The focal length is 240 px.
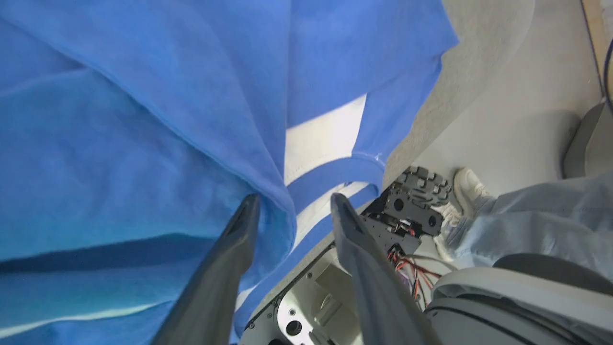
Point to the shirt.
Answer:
[143,120]

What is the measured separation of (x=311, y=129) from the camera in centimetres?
15.2

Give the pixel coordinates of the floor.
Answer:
(517, 96)

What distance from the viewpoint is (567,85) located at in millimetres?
946
